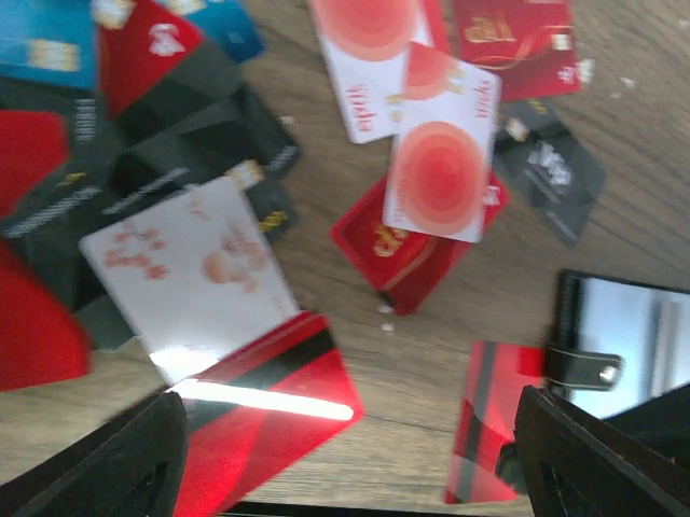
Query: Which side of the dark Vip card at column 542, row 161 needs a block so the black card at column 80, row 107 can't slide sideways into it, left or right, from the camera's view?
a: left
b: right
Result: a: left
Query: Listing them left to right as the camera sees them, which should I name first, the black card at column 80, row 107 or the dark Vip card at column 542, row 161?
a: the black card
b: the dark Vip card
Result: a: the black card
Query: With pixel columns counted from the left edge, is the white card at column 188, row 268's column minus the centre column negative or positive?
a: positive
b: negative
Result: b: negative
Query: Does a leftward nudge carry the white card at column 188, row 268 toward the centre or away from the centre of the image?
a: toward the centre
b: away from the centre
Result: b: away from the centre
